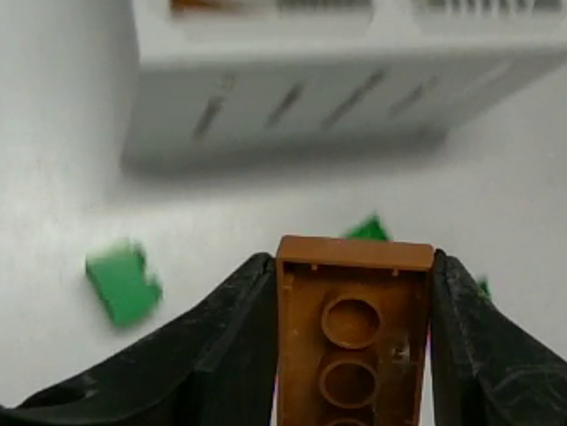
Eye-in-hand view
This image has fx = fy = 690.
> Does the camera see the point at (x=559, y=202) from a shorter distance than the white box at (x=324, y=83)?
No.
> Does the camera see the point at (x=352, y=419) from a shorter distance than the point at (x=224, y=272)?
Yes.
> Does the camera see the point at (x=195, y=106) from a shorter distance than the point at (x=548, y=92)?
Yes.
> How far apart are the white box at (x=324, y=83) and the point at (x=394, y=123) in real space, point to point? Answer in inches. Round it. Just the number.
4
